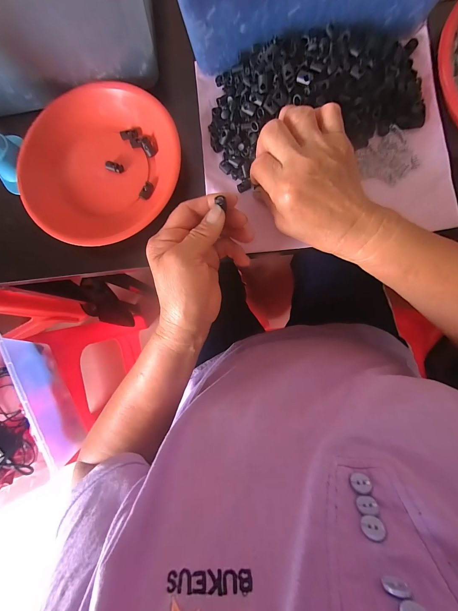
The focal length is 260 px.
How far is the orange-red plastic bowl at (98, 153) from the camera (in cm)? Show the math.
Edges: (98, 82), (98, 247)
Physical span ~ 19.9 cm
Span in pixels = 247 - 82 = 165 px
Distance from the camera = focal length * physical span / span in pixels = 260 * 19.9 / 165 = 31.4 cm
